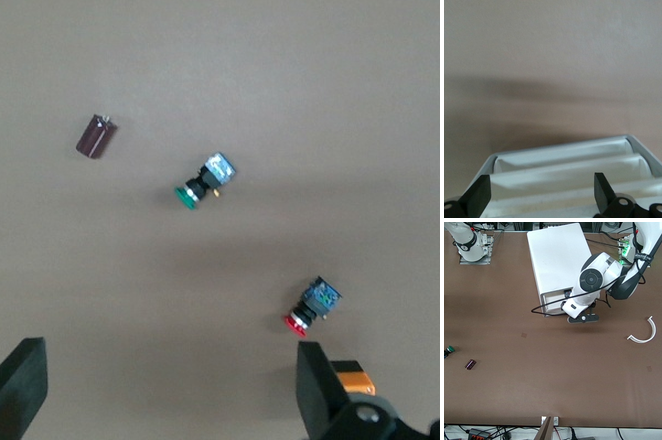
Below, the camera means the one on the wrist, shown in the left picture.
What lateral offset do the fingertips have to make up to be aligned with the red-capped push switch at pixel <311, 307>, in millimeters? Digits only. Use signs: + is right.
157

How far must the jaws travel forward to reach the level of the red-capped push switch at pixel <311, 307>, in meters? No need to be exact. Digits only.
0.38

